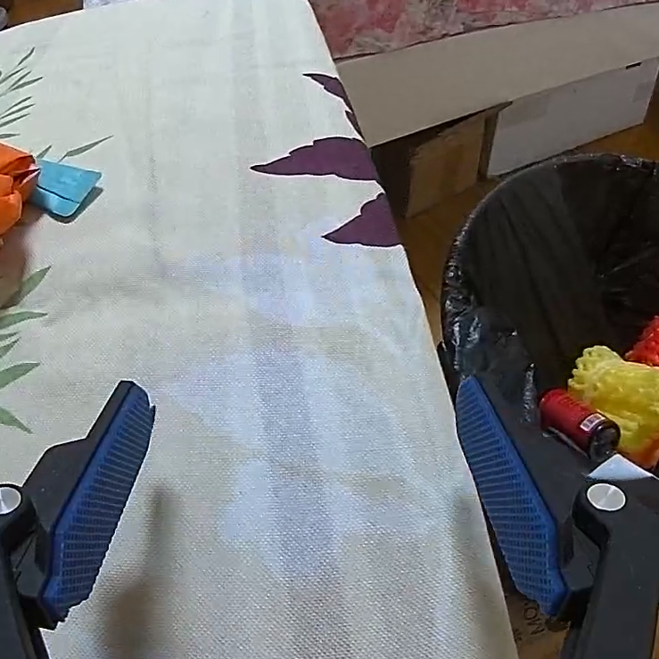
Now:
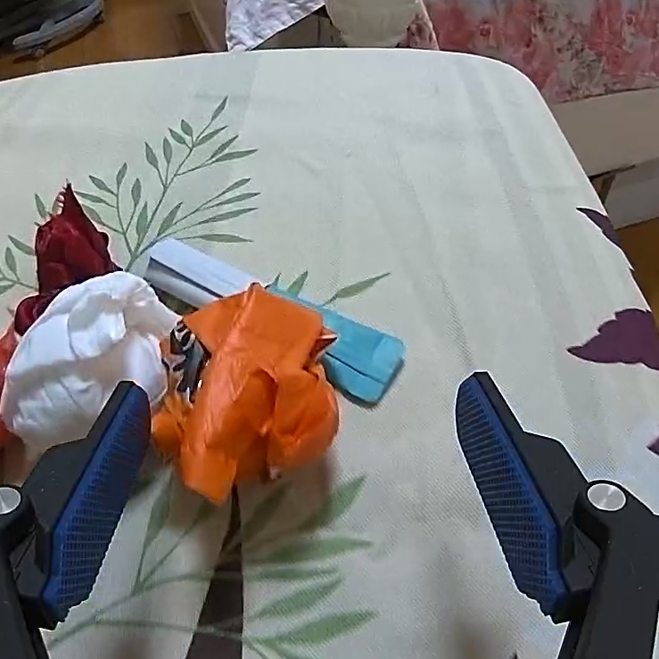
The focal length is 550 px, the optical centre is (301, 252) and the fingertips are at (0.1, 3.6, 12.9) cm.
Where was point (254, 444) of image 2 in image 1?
out of view
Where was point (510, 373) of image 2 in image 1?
[191, 193]
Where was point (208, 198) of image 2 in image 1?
out of view
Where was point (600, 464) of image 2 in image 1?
[264, 251]
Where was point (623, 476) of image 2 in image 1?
[290, 261]
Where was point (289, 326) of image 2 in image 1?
out of view
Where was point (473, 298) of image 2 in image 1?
[176, 145]
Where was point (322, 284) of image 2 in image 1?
[59, 152]
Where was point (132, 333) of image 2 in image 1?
out of view
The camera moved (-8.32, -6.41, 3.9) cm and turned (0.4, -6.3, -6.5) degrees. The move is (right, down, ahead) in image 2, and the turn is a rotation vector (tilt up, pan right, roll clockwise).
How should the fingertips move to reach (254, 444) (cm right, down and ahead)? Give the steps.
Match in image 1: out of view, so can't triangulate
Depth ~ 11.4 cm
Right of the camera ~ -1.0 cm
Down from the camera ~ 4.2 cm
Offset = (right, down, depth) - fingertips = (-1.0, 4.2, 11.4) - (0.1, 3.6, 12.9) = (-1.1, 0.6, -1.5) cm
Is that point where the fingertips would close? yes
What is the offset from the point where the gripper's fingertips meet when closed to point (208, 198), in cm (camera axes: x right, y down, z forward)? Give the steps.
Match in image 1: out of view, so can't triangulate
Depth ~ 23.0 cm
Right of the camera = (x - centre x) * depth / focal length = (208 - 301) * 23.0 / 550 = -3.9 cm
Down from the camera = (y - centre y) * depth / focal length = (198 - 252) * 23.0 / 550 = -2.3 cm
Offset = (right, down, depth) - fingertips = (-3.9, -2.3, 23.0) - (0.1, 3.6, 12.9) = (-4.0, -5.9, 10.1) cm
Is that point where the fingertips would close? no
